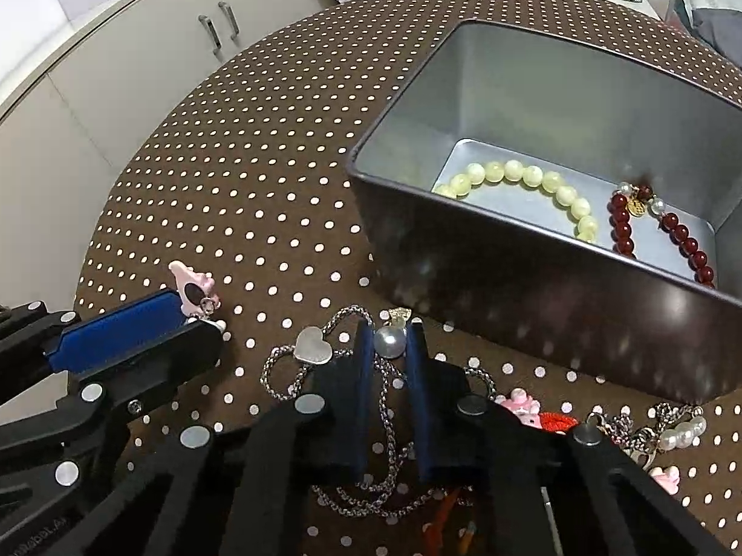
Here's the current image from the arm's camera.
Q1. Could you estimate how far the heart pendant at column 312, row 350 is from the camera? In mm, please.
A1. About 126 mm from the camera.

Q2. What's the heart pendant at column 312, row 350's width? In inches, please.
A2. About 0.5 in across.

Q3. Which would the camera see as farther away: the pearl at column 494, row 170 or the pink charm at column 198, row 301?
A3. The pearl is further.

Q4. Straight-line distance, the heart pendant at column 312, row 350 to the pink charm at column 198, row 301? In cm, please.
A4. Looks like 4.5 cm.

